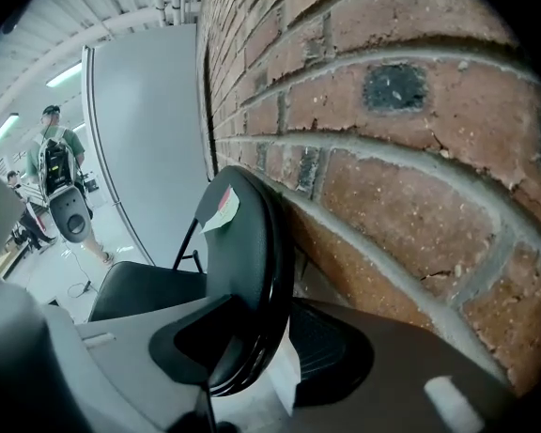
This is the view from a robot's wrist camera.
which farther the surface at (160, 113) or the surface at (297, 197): The surface at (160, 113).
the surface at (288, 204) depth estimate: 0.166 m.
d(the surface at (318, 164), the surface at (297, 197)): 0.045 m.
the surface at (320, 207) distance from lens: 0.119 m.
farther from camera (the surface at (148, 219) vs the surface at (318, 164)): The surface at (148, 219).
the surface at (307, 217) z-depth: 0.138 m.
